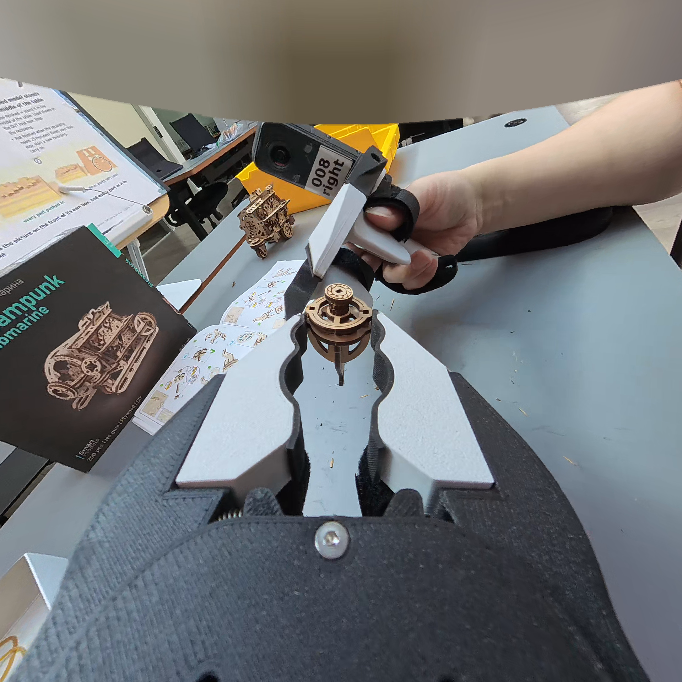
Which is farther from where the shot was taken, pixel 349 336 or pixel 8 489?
pixel 8 489

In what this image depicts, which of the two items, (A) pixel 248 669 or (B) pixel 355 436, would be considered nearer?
(A) pixel 248 669

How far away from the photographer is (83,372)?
0.949 ft

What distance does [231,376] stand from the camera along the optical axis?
0.093 m

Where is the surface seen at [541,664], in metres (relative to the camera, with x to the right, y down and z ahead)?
(0.027, 0.043, 0.038)

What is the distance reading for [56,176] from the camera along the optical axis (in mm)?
370

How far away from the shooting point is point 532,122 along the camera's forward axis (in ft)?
1.635

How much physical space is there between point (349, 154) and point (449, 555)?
0.893 ft

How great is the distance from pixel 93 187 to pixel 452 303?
49.9 centimetres

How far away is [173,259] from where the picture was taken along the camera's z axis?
328.0 cm

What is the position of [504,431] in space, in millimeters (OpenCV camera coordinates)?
(43, 23, 74)

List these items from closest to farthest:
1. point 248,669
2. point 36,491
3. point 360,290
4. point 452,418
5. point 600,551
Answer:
point 248,669
point 452,418
point 600,551
point 360,290
point 36,491

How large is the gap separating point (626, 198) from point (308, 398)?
1.109 ft

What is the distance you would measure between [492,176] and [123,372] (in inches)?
16.44

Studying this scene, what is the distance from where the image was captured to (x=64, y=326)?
0.276 meters

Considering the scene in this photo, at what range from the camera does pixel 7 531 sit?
0.279 metres

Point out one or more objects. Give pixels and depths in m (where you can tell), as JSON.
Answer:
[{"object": "open instruction sheet", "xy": [228, 343], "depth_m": 0.341}, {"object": "yellow bin", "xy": [356, 143]}, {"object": "finished wooden model", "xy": [265, 221], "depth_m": 0.473}, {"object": "black kit box", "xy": [74, 350], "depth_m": 0.282}, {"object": "grey table", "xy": [535, 369], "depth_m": 0.206}]

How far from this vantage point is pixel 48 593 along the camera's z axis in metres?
0.184
